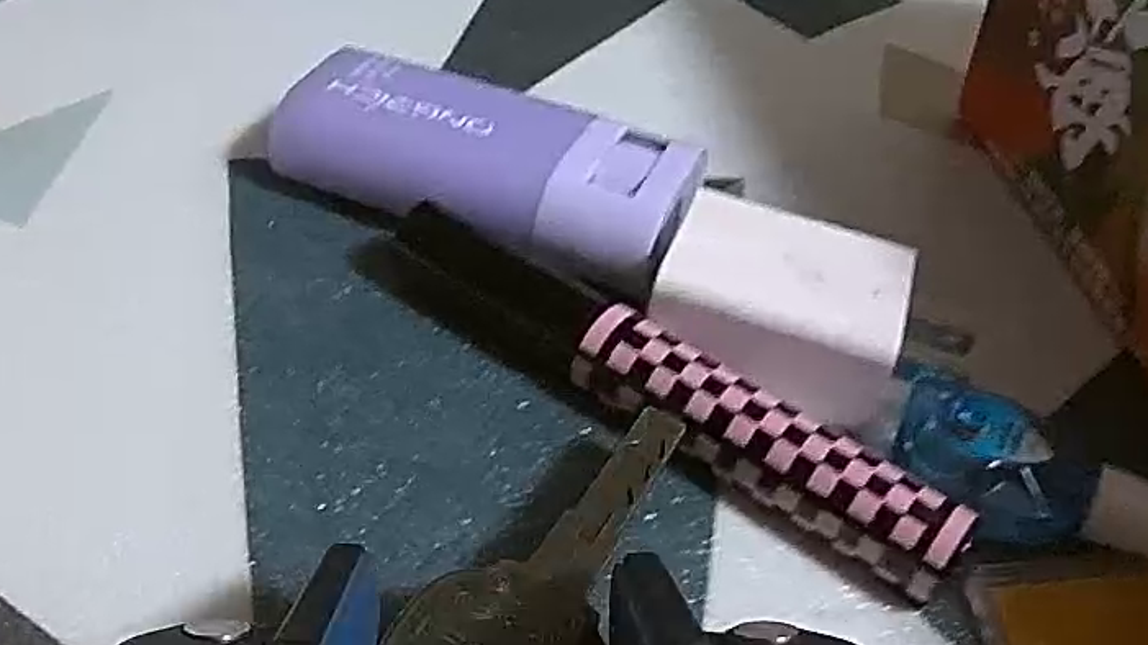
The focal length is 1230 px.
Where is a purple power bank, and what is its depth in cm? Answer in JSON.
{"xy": [487, 149], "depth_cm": 25.5}
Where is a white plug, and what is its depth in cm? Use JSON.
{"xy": [781, 305], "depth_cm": 22.3}
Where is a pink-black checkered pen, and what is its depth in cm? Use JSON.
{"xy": [773, 452], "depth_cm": 20.6}
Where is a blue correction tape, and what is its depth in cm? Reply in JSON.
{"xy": [1003, 460], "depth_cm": 20.4}
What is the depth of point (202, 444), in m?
0.22
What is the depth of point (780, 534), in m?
0.21
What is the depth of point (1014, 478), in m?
0.20
